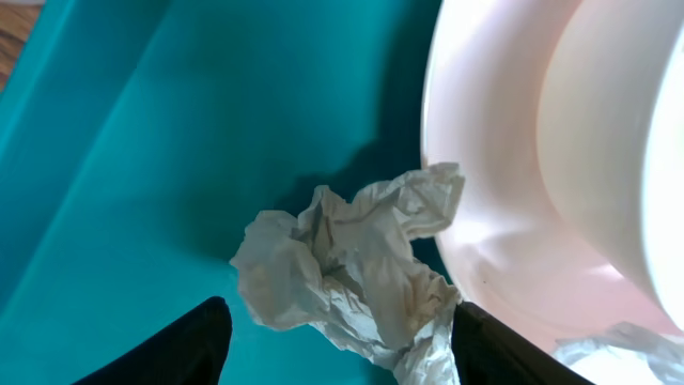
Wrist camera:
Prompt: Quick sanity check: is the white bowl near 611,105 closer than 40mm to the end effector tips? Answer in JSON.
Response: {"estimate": false}

